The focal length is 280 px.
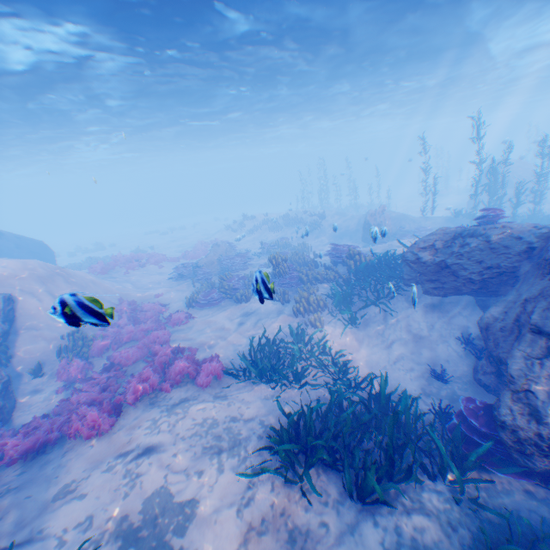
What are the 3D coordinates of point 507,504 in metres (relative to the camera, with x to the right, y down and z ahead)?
(4.17, 4.11, 4.93)

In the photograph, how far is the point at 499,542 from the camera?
4379 millimetres

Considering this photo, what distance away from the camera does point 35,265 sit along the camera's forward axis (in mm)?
12672

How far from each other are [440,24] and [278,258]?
52.5 ft

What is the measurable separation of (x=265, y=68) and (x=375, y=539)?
2243 centimetres

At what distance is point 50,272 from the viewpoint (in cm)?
1281

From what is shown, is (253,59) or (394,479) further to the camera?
(253,59)

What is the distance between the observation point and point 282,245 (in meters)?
23.0

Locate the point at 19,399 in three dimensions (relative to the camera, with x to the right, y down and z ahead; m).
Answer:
(-8.59, 4.17, 9.23)

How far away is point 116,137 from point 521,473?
130 ft

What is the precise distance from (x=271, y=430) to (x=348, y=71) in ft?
80.0

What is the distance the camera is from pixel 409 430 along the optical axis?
19.7ft

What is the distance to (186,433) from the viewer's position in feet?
21.0

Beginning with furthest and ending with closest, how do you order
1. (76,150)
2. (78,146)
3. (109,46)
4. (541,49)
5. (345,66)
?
(76,150) > (78,146) > (541,49) > (345,66) > (109,46)

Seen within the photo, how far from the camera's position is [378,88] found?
26.4 meters

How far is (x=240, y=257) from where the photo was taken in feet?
64.4

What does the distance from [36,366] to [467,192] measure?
53377 mm

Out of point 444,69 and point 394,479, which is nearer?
point 394,479

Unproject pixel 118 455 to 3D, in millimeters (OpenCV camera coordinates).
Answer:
(-3409, 3913, 5977)

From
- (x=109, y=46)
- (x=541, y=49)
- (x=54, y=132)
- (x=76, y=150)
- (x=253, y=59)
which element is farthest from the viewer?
(x=76, y=150)

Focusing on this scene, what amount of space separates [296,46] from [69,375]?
1955 cm

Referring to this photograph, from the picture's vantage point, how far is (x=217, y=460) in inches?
225

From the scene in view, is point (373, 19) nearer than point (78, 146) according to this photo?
Yes
